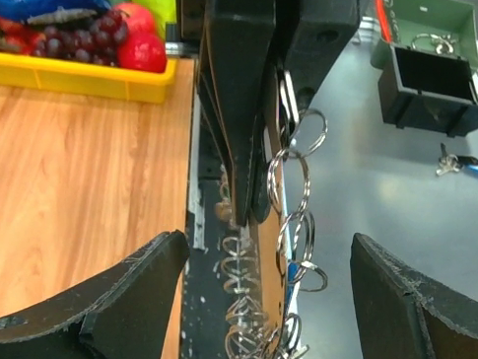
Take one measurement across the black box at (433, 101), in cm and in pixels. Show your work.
True size: about 13.5 cm
Edge pixels: (428, 130), (442, 55)
Size in pixels = sqrt((442 - 428)^2 + (130 - 55)^2) = 76 px
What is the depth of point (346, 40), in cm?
15.0
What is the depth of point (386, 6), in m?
0.823
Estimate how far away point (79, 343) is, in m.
0.069
